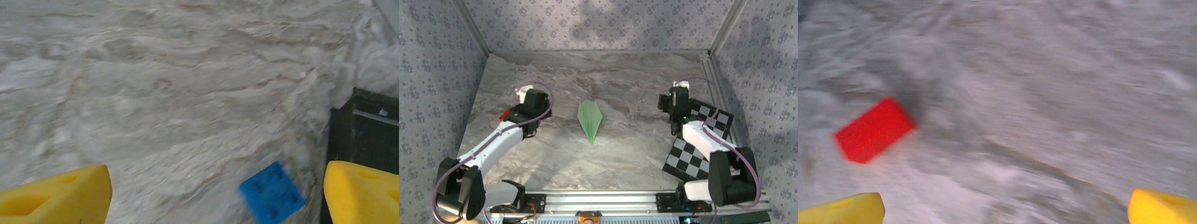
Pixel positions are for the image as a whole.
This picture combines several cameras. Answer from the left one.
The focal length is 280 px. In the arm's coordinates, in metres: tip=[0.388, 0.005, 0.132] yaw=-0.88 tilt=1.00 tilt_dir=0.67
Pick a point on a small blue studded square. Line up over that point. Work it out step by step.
Small blue studded square: at (272, 193)
Where the gripper would land: (213, 210)
Gap right in the image ≈ 0.037 m
Gap up in the image ≈ 0.007 m
Image right, in the arm's axes = (cos(yaw), sin(yaw)) = (cos(-0.88), sin(-0.88)) = (0.637, -0.771)
Image up, in the arm's axes = (-sin(yaw), cos(yaw)) = (0.771, 0.637)
Move = gap right · image right + gap up · image up = 0.037 · (0.637, -0.771) + 0.007 · (0.771, 0.637) = (0.029, -0.024) m
Target = tip + move = (0.388, 0.005) + (0.029, -0.024) = (0.417, -0.019) m
Distance to move = √(0.029² + (-0.024)²) = 0.038 m
Already lined up (within 0.02 m)? 0.038 ≥ 0.02, so no
